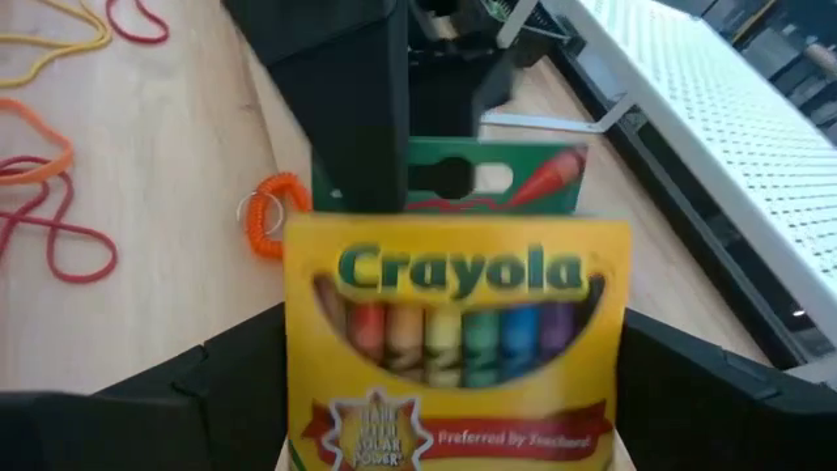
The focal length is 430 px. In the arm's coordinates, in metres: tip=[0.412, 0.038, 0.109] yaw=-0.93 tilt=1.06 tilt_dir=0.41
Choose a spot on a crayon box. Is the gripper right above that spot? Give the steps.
Crayon box: at (451, 332)
Spot straight below the gripper: (455, 309)
Error right in the image ≈ -0.011 m
Error up in the image ≈ -0.016 m
Image right, in the arm's axes = (cos(yaw), sin(yaw)) = (cos(-0.93), sin(-0.93)) = (0.598, -0.802)
Image up, in the arm's axes = (-sin(yaw), cos(yaw)) = (0.802, 0.598)
Move = error right × image right + error up × image up = -0.011 × (0.598, -0.802) + (-0.016) × (0.802, 0.598) = (-0.019, -0.001) m
Target = tip + move = (0.412, 0.038) + (-0.019, -0.001) = (0.393, 0.037) m
Length of the move = √((-0.019)² + (-0.001)²) = 0.019 m
Lined up (within 0.02 m)? 0.019 < 0.02, so yes
